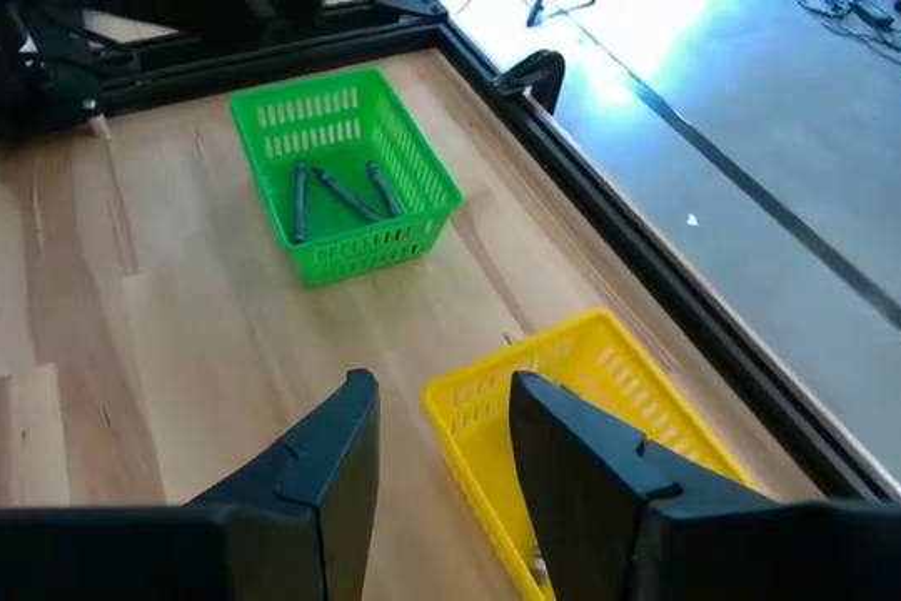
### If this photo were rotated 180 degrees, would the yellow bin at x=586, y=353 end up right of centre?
no

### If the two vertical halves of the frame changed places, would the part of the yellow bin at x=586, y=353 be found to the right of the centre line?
no

